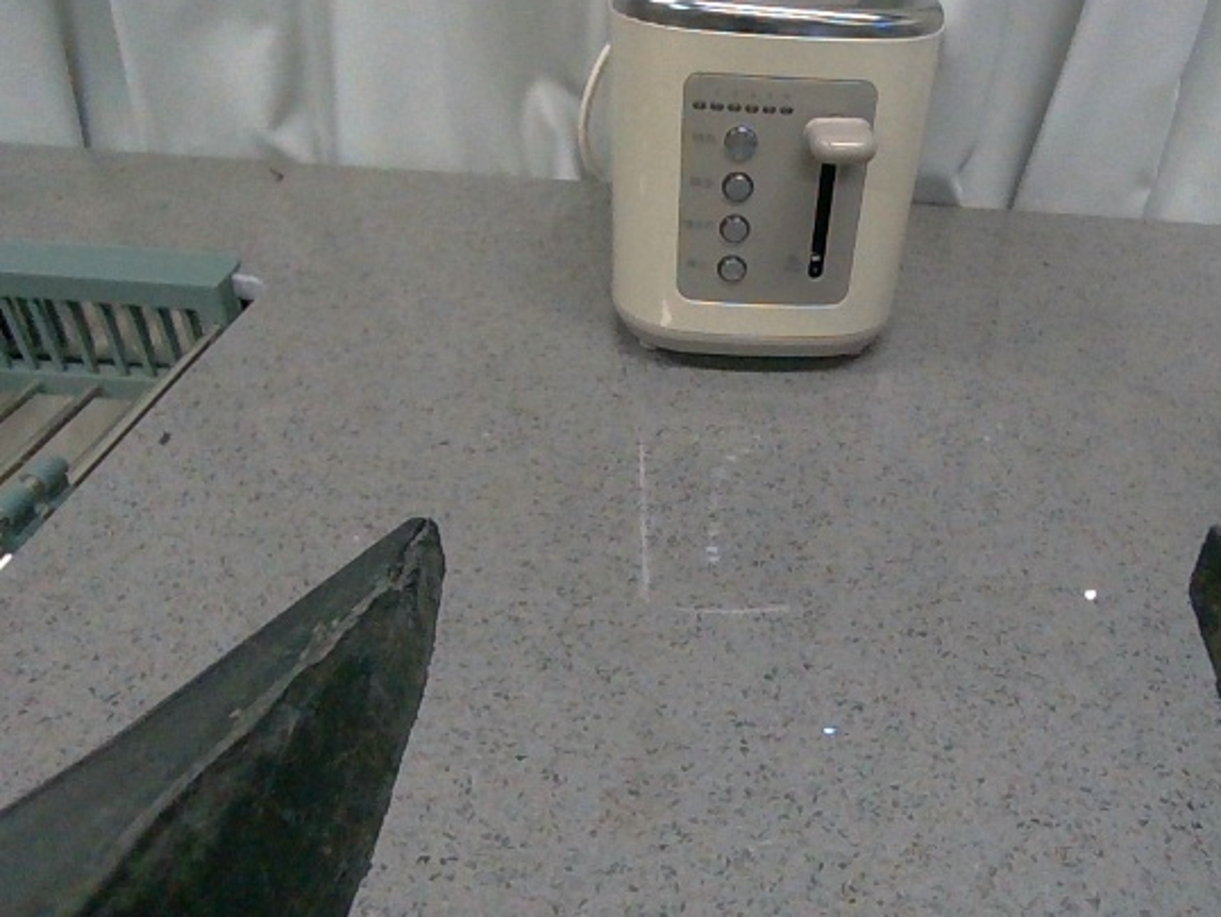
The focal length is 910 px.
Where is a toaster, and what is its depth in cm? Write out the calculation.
Position in the image: (775, 53)
Opposite edges: (611, 136), (919, 146)
Size in pixels = √((919 − 611)² + (146 − 136)²) = 308 px
Actual size ≈ 14.5 cm
Distance from the camera = focal length × actual size ÷ size in pixels = 910 × 14.5 ÷ 308 = 42.8 cm
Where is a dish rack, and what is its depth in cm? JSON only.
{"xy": [103, 325], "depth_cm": 55.8}
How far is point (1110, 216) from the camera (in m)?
0.71
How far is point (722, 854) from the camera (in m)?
0.26
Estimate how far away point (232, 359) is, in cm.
47.4
